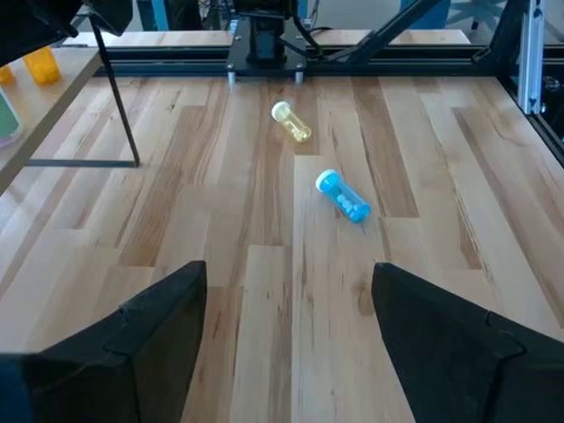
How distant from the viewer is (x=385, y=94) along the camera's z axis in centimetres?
58.4

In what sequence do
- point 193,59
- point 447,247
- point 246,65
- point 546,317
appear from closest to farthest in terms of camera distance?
point 546,317
point 447,247
point 246,65
point 193,59

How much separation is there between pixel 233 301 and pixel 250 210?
0.112m

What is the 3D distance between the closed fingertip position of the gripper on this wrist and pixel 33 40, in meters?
0.249

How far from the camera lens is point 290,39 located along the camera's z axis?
23.68 inches

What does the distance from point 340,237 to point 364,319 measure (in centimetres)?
9.1

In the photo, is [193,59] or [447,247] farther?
[193,59]

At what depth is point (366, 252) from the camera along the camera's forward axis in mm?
378

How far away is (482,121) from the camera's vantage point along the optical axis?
53.3cm

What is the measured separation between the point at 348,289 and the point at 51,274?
0.285m

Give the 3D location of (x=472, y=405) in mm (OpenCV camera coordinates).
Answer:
(33, 34, 67)

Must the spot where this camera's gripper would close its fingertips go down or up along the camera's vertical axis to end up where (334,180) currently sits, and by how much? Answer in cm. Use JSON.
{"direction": "up", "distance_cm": 5.4}

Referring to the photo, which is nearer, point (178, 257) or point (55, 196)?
point (178, 257)

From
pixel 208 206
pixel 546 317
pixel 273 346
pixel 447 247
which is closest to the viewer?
pixel 273 346

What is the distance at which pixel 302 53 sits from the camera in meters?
0.596

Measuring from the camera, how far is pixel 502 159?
1.568ft

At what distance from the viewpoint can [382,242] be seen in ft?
1.268

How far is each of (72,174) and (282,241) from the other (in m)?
0.279

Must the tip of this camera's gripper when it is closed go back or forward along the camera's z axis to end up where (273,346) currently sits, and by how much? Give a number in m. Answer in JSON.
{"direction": "forward", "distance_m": 0.202}

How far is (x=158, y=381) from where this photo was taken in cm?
6.6

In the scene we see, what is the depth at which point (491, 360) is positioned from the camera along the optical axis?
63 mm

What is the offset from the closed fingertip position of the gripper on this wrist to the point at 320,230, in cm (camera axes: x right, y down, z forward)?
(3.5, 0.0, 28.7)

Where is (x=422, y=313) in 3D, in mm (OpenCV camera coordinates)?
(30, 22, 82)

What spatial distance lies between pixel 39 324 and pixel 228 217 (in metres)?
0.201

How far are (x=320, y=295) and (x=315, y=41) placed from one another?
50.4 cm

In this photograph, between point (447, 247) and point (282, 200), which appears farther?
point (282, 200)

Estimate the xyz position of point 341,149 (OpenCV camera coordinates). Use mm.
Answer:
(75, -78, 490)
